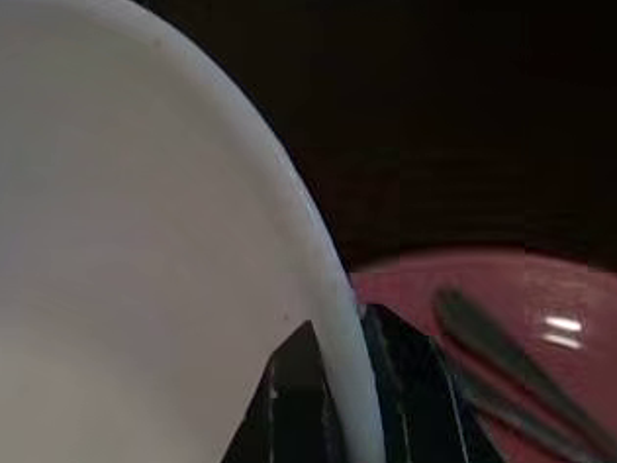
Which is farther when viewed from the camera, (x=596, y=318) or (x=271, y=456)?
(x=596, y=318)

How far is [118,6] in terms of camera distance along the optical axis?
93 millimetres

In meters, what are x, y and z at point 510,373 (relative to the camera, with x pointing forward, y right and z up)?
(0.287, 0.072, -0.051)

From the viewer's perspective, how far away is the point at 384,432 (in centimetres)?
7.9

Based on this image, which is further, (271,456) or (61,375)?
(61,375)

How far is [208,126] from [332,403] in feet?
0.116

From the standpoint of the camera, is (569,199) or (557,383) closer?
(557,383)

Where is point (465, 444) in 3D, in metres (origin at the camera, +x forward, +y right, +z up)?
(0.076, 0.015, -0.020)

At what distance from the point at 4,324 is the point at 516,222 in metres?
0.307

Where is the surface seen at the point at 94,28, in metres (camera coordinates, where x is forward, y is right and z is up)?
(0.098, -0.026, 0.025)

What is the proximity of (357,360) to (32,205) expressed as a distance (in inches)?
2.83

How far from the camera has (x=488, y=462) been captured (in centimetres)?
7.5

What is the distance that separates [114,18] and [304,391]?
0.049 m

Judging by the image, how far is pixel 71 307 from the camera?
0.435 feet

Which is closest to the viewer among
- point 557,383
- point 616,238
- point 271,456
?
point 271,456

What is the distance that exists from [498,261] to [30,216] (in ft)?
0.748

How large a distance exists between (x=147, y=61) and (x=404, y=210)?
31.7cm

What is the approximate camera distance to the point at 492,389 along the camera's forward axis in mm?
285

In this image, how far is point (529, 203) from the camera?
1.375ft

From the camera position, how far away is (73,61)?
10.6 cm

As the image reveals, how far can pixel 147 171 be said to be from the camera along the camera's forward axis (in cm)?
11.1

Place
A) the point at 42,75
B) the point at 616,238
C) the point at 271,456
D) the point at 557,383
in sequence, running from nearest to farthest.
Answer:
1. the point at 271,456
2. the point at 42,75
3. the point at 557,383
4. the point at 616,238

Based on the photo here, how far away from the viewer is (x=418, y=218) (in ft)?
1.312
